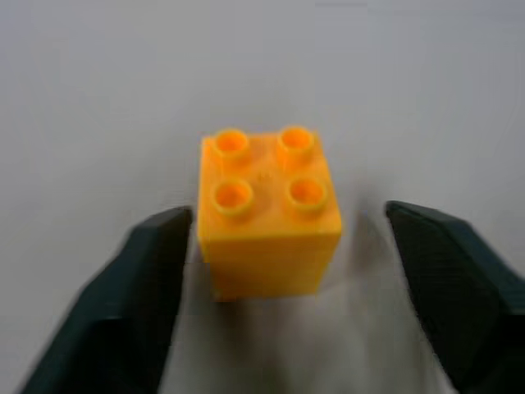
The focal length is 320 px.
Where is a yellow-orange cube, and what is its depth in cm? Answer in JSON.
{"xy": [271, 225], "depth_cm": 7.5}
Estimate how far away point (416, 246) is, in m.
0.083
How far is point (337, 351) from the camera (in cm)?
9.3
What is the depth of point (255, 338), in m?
0.095
